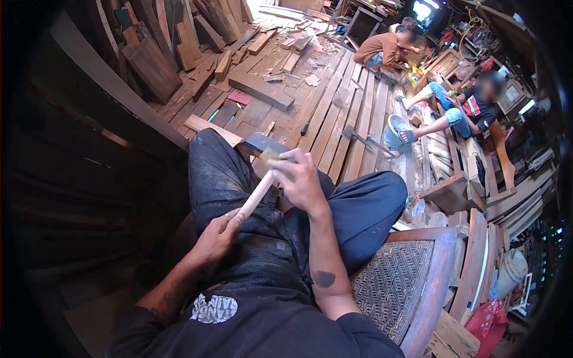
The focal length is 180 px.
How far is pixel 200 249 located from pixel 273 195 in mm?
346

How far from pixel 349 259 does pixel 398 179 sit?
0.793 ft

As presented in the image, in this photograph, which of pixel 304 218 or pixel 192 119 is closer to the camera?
pixel 304 218

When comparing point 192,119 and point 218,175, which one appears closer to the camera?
point 218,175

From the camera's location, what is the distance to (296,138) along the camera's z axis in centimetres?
114.8

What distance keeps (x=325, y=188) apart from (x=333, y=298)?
28.2 centimetres

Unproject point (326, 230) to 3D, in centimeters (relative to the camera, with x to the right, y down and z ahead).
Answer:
(7.2, 10.8, 35.7)

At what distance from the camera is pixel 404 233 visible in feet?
1.242

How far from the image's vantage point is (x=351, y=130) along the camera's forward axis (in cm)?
127.2

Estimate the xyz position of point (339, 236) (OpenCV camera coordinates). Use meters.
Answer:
(0.117, 0.141, 0.412)

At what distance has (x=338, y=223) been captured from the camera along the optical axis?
0.424 m

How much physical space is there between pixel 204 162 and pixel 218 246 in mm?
284

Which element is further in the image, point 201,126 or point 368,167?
point 368,167

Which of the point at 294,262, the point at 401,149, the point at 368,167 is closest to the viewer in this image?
the point at 294,262

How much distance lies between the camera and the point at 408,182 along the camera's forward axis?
50.47 inches

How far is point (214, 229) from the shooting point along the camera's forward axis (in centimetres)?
32.1

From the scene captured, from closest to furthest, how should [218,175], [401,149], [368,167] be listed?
1. [218,175]
2. [368,167]
3. [401,149]

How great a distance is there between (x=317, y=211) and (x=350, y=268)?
21.1 centimetres

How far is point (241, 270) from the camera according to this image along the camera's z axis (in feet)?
1.045

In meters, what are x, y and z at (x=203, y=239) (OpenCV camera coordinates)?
(-0.165, 0.118, 0.306)

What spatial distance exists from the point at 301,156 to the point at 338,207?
156 millimetres

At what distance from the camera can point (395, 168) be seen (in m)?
1.448

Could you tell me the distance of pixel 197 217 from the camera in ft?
1.538
